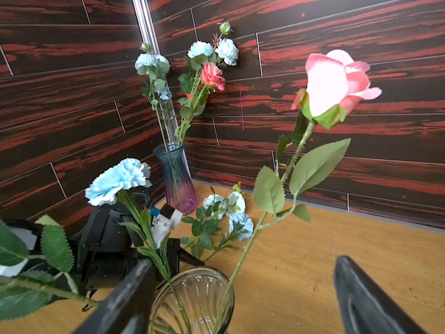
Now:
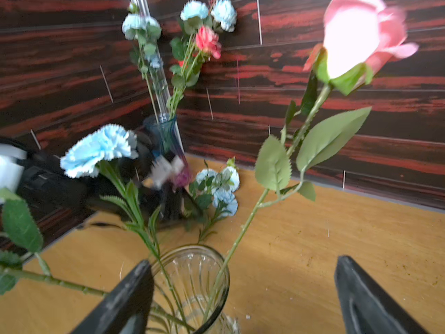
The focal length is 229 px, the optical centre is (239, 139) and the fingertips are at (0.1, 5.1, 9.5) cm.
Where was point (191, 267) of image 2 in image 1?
[199, 289]
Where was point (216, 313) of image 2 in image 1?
[221, 331]
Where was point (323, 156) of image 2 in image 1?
[313, 181]
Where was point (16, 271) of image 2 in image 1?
[51, 288]
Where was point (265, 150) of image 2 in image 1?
[261, 178]
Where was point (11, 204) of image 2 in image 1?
[50, 229]
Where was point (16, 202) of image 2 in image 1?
[54, 227]
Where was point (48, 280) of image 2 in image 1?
[76, 297]
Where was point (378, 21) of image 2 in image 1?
[346, 72]
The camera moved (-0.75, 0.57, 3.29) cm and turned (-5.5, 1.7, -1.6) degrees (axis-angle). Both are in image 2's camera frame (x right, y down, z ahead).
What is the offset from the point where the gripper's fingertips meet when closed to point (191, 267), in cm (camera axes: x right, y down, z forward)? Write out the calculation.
Match in image 1: (199, 289)
Lens distortion: small
Corrected for the turn = (199, 289) rotated by (5.5, -1.7, 1.6) degrees = (191, 259)
Shift in y = 259 - 267 = -8 px, too small to triangulate
Depth by eye ≈ 26.7 cm
Right of the camera ≈ -5.5 cm
Down from the camera ≈ 13.9 cm
From the fingertips = (right, down, depth) - fingertips = (-5.5, 13.9, 26.7) - (0.1, 5.1, 9.5) = (-5.6, 8.8, 17.2) cm
Between the fingers? no
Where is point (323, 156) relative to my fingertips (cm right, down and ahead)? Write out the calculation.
Match in image 1: (313, 181)
Lens distortion: small
Corrected for the turn = (313, 181) rotated by (5.5, -1.7, 1.6) degrees = (304, 160)
Shift in x = 304 - 323 = -19 px
Pixels from centre = 304 - 239 = 65 px
Depth = (focal length * move right - pixels from centre * move ahead) / shift = (229 * (-0.75) - 65 * 3.29) / (-19) = (-171.75 - 213.85) / (-19) = -385.6 / (-19) = 20.3 cm
Right of the camera = (x - centre x) * depth / focal length = (323 - 239) * 20.3 / 229 = 7.4 cm
Down from the camera = (y - centre y) * depth / focal length = (156 - 139) * 20.3 / 229 = 1.5 cm
From the fingertips = (right, down, depth) - fingertips = (7.4, 1.5, 20.3) - (0.1, 5.1, 9.5) = (7.3, -3.6, 10.8) cm
Between the fingers? no
